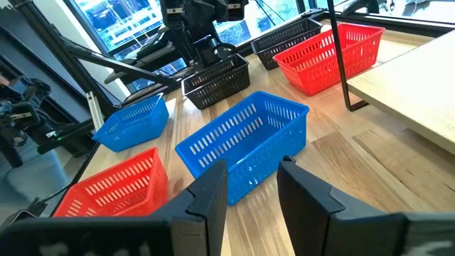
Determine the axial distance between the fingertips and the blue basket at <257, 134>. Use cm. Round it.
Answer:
Around 25 centimeters to go.
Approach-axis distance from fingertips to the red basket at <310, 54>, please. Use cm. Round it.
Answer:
I'd say 39 centimeters.
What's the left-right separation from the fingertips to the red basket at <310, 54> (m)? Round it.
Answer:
0.15 meters to the right to line up with the red basket at <310, 54>.
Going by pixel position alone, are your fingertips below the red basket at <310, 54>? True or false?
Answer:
True.
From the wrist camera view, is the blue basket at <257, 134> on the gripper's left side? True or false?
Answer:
false
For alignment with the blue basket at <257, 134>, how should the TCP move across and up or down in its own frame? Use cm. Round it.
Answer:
The alignment correction needed for the blue basket at <257, 134> in the gripper frame is 3 centimeters to the right and 8 centimeters down.
